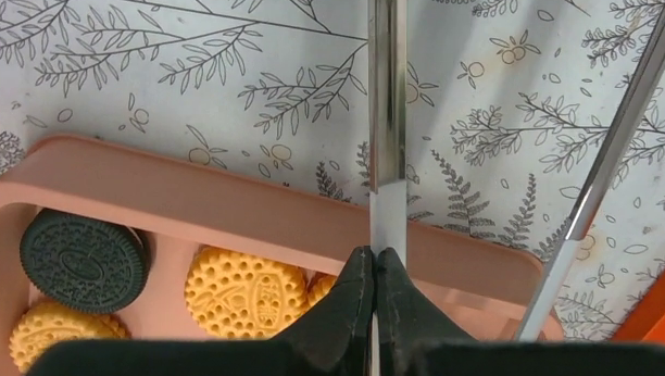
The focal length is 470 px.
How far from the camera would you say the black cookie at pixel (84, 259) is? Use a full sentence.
The distance between the lens and the black cookie at pixel (84, 259) is 184 millimeters.
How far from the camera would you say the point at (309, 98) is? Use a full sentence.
The distance between the lens and the point at (309, 98) is 185 millimeters.
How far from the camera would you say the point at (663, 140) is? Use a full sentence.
The distance between the lens and the point at (663, 140) is 179 millimeters.
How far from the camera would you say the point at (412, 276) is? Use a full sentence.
The distance between the lens and the point at (412, 276) is 175 millimeters.
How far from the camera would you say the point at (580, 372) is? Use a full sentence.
The distance between the lens and the point at (580, 372) is 30 millimeters.
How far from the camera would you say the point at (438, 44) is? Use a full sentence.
The distance between the lens and the point at (438, 44) is 173 millimeters.
